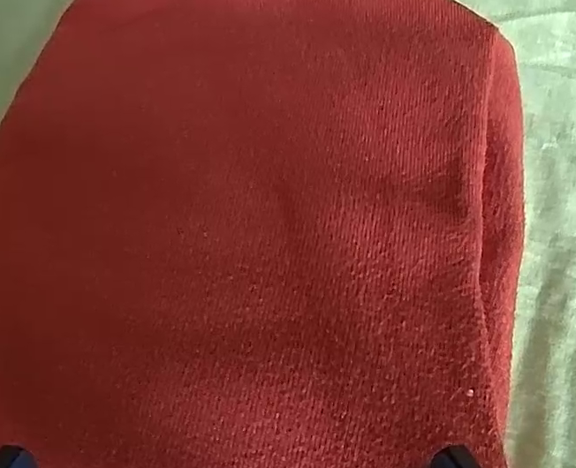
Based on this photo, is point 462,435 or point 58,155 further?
point 58,155

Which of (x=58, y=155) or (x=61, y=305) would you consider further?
(x=58, y=155)

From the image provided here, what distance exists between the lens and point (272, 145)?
0.652ft

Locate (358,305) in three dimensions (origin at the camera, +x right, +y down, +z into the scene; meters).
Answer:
(0.021, 0.021, 0.163)

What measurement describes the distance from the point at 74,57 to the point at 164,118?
0.084 meters

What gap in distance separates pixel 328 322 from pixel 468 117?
94 millimetres

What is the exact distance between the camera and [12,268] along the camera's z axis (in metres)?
0.187

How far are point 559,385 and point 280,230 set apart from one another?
0.114 meters

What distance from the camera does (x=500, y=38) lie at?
211 millimetres

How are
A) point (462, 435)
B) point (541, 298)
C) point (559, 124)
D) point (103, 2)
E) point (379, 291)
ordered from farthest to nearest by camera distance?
point (103, 2)
point (559, 124)
point (541, 298)
point (379, 291)
point (462, 435)

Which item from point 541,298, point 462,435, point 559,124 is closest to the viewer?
point 462,435

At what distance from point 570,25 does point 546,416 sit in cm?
19.4

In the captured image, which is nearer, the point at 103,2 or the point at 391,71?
the point at 391,71

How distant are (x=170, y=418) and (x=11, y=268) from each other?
0.090 metres

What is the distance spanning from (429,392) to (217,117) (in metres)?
0.129

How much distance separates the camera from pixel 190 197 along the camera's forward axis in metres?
0.190

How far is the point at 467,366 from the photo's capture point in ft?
0.482

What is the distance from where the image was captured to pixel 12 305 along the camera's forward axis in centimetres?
17.8

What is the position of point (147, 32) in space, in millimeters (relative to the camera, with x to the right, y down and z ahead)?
(-68, -104, 256)

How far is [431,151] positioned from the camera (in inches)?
7.54

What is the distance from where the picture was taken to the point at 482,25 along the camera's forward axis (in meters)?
0.212

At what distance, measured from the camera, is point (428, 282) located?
6.53 inches

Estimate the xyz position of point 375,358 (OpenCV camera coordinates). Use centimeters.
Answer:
(2.6, 3.5, 15.2)
